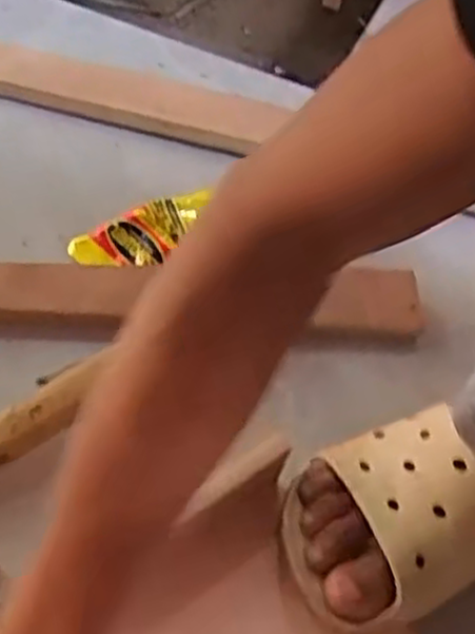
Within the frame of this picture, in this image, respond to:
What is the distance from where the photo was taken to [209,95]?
78.7cm

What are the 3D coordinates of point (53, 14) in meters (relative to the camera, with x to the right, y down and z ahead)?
(-0.212, -0.348, 0.879)

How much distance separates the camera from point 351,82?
0.297 metres

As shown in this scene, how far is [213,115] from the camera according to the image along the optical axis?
76.5 centimetres

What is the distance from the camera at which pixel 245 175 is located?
31.5cm

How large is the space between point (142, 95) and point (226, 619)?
1.626 ft

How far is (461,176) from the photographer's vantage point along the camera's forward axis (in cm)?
27.9

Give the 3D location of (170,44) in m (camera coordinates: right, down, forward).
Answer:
(-0.077, -0.306, 0.877)

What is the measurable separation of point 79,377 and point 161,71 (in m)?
0.423

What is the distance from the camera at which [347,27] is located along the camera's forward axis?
3.375 ft

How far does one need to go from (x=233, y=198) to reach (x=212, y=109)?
48.2 centimetres

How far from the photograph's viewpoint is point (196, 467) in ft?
1.160

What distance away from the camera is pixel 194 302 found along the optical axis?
0.319m

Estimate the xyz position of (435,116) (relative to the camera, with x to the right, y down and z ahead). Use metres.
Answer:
(0.065, -0.068, 0.275)

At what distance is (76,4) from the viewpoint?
2.879 feet
